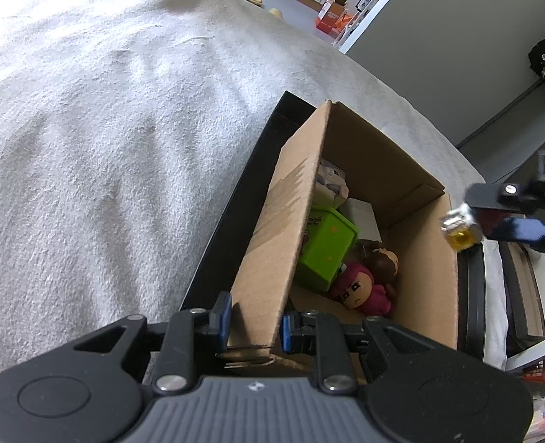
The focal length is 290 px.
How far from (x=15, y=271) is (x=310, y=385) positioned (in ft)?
0.72

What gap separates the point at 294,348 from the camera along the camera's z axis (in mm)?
101

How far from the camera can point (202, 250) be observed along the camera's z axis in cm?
21.9

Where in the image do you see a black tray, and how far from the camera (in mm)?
(255, 174), 248 mm

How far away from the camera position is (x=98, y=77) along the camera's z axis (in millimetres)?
249

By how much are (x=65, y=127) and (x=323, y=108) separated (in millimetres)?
233

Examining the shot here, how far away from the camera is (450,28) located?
3.295ft

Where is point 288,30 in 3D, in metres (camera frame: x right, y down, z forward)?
(0.038, -0.401, 0.502)

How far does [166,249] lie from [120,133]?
0.399ft

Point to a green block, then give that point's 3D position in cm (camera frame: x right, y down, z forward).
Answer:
(326,249), at (3.9, 2.0, 20.5)

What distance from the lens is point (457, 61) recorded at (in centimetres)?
113.6

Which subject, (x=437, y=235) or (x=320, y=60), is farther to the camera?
(x=320, y=60)

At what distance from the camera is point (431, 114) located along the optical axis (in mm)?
1462

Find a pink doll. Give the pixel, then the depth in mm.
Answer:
(360, 293), 227 mm

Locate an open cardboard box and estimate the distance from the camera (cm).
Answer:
(428, 281), 22.1 cm

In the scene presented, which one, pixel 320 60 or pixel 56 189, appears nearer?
pixel 56 189

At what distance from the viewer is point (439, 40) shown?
108.7 centimetres

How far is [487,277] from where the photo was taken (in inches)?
17.22

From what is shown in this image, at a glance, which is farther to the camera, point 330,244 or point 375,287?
point 375,287

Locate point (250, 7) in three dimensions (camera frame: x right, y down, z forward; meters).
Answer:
(-0.042, -0.472, 0.499)

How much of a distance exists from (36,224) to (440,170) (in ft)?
2.14
